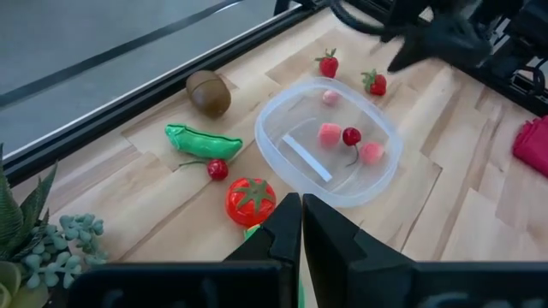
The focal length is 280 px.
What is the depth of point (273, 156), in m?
0.30
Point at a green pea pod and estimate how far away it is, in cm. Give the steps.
Pixel: (208, 145)
Edges: (166, 134), (236, 152)
Apparent span = sqrt((236 - 166)^2 + (152 - 134)^2) = 72 px
Physical span: about 8.5 cm
Distance from the camera = focal length * physical span / apparent span = 280 * 8.5 / 72 = 33.1 cm
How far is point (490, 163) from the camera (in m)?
0.44
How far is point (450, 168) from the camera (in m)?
0.41
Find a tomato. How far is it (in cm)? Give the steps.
Pixel: (250, 202)
Edges: (231, 218), (267, 183)
Apparent span = sqrt((267 - 231)^2 + (218 - 183)^2) = 50 px
Physical span: about 5.1 cm
Distance from the camera = focal length * physical span / apparent span = 280 * 5.1 / 50 = 28.6 cm
